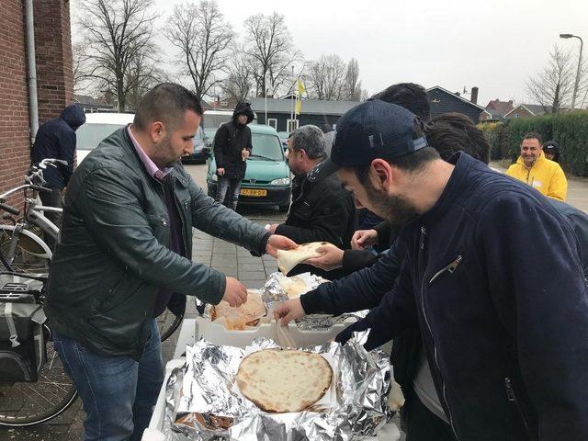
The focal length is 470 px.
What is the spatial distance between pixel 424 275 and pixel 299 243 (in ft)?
5.77

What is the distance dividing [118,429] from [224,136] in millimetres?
7824

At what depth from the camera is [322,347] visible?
1873 mm

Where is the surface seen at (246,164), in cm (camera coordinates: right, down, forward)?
(-104, -123, 1027)

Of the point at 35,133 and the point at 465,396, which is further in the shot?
the point at 35,133

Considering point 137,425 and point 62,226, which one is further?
point 137,425

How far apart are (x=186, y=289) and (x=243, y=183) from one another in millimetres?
8800

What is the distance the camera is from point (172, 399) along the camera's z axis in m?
1.54

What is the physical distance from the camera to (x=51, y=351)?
3455 millimetres

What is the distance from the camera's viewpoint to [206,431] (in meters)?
1.40

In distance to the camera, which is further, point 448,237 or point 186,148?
point 186,148

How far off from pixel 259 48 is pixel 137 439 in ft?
196

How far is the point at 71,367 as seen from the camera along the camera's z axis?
1986 millimetres

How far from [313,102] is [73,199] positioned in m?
52.1

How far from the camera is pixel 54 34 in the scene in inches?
325

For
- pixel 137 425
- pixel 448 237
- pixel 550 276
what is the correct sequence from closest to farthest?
1. pixel 550 276
2. pixel 448 237
3. pixel 137 425

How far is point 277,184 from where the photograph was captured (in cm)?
1065

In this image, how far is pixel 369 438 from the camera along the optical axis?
146 cm

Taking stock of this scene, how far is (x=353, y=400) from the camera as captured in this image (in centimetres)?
151

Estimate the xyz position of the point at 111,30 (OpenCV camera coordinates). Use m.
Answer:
(-15.10, -15.71, 38.53)

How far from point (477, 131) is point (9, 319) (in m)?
2.57

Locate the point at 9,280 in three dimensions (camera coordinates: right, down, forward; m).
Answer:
(-1.80, 0.38, 2.95)

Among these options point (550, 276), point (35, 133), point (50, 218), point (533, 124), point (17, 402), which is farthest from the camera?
point (533, 124)
